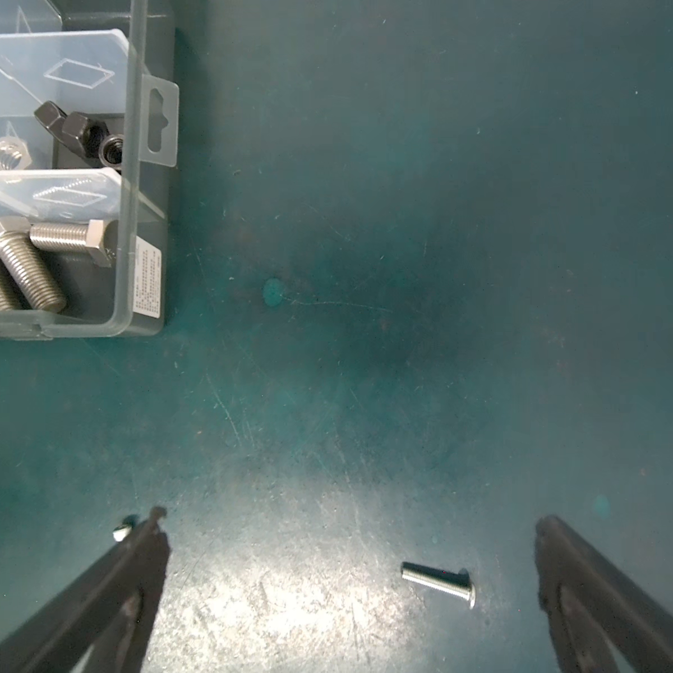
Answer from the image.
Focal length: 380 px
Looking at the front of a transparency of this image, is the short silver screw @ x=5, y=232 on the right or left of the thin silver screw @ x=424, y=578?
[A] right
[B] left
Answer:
[B]
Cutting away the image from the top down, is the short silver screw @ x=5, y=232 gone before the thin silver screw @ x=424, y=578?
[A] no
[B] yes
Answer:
[B]
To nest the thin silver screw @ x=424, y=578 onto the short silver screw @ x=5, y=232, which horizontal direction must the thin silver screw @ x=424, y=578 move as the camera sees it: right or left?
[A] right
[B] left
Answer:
[B]
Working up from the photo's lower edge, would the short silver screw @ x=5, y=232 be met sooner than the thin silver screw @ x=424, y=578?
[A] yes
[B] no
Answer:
[B]
